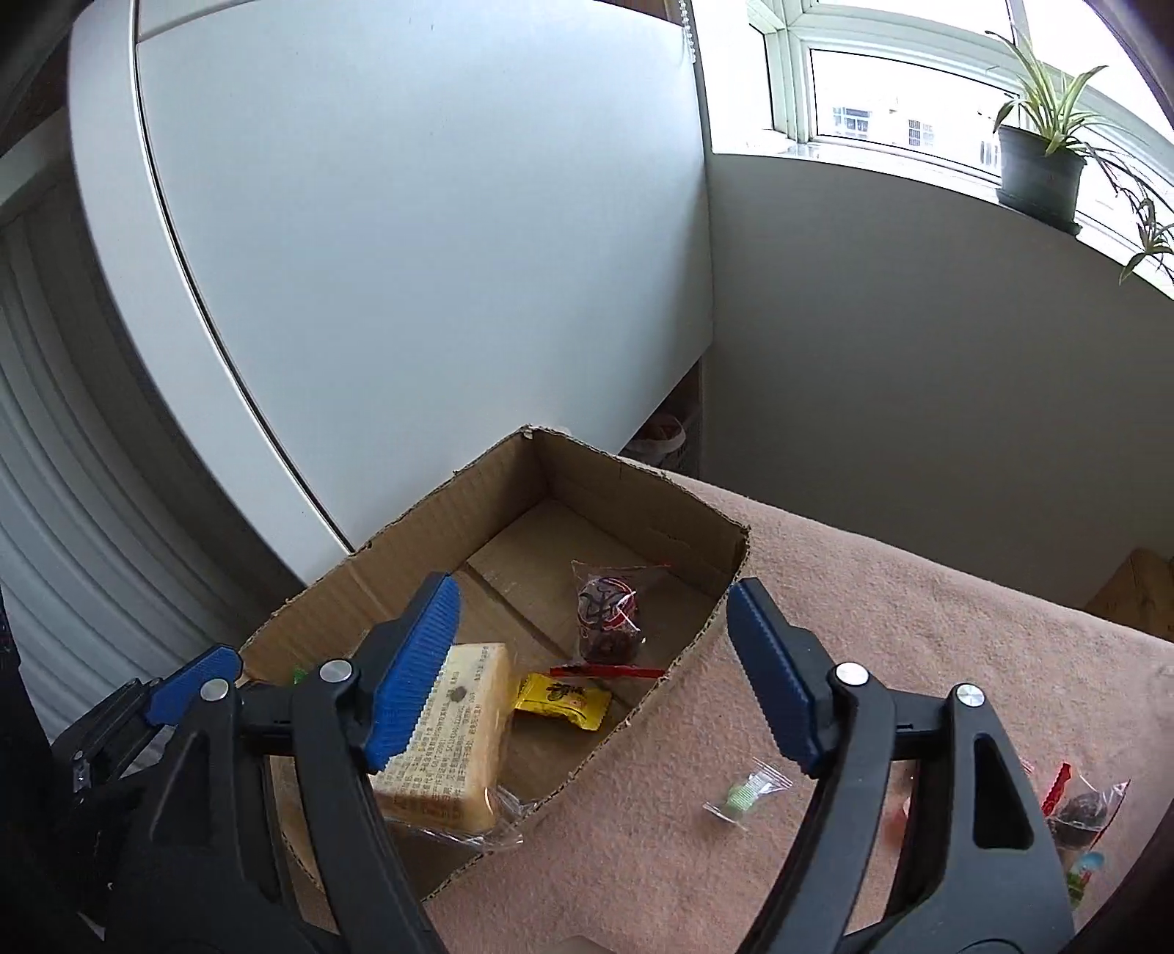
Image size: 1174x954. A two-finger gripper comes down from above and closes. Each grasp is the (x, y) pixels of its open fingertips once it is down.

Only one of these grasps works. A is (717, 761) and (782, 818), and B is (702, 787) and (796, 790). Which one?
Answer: A

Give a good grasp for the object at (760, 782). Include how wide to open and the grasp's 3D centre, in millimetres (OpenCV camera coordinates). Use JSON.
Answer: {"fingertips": [[725, 772], [770, 812]], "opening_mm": 32, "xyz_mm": [74, 154, 159]}

